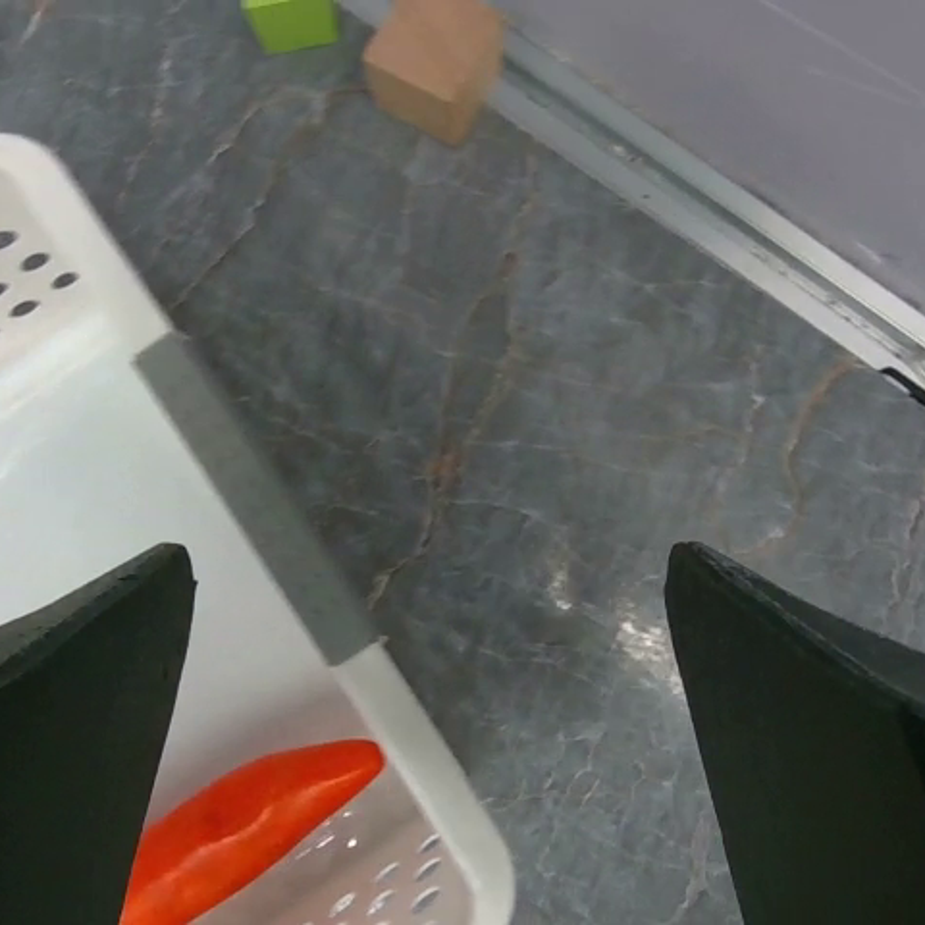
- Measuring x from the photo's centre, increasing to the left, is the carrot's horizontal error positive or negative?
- positive
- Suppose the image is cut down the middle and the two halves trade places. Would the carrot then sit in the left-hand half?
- no
